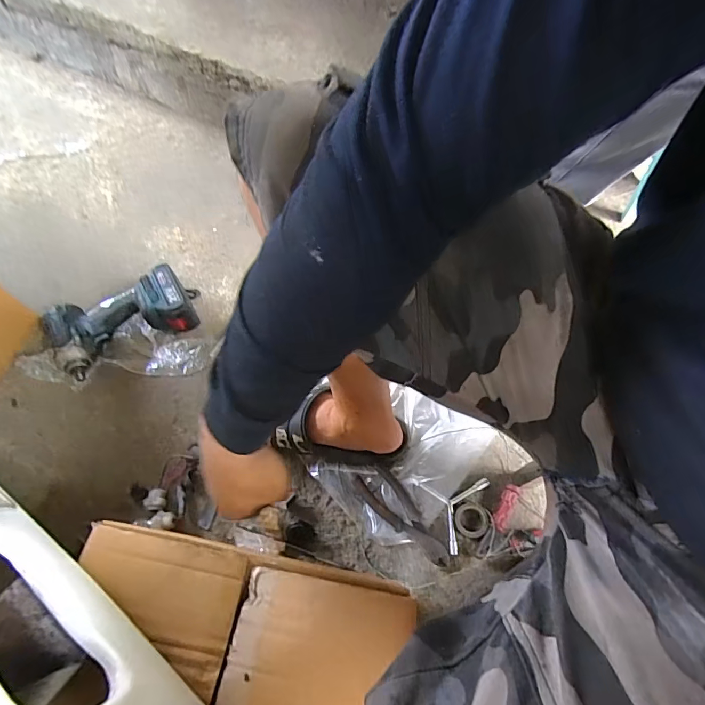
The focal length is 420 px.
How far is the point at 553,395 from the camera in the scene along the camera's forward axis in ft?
1.041

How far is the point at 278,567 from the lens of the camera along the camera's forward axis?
0.432 m

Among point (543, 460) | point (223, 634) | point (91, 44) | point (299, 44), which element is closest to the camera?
point (543, 460)

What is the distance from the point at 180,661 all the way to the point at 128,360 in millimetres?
499

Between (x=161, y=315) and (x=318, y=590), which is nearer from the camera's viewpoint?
(x=318, y=590)

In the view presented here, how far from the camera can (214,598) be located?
0.425 meters

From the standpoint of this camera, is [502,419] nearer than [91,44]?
Yes

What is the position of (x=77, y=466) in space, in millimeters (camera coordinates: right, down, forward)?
(-433, 180, 662)

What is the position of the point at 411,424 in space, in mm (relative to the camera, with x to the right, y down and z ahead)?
(96, 116, 676)

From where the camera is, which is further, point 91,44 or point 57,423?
point 91,44

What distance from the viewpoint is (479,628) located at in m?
0.277

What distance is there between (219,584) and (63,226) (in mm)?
845

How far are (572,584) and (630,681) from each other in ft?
0.184

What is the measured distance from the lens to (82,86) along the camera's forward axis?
3.669 ft

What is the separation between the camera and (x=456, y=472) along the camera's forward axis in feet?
2.122

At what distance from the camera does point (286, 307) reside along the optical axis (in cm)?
26.1

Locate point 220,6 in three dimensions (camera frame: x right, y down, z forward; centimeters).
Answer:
(-32.1, -84.1, 102.1)

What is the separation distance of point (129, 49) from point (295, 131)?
1.035 metres

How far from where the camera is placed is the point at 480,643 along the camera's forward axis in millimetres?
259

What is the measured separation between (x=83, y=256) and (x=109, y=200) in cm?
16.9

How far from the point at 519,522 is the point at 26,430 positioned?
798 millimetres

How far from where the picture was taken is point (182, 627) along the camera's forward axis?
412mm

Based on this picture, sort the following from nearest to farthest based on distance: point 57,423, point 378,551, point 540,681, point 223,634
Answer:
1. point 540,681
2. point 223,634
3. point 378,551
4. point 57,423
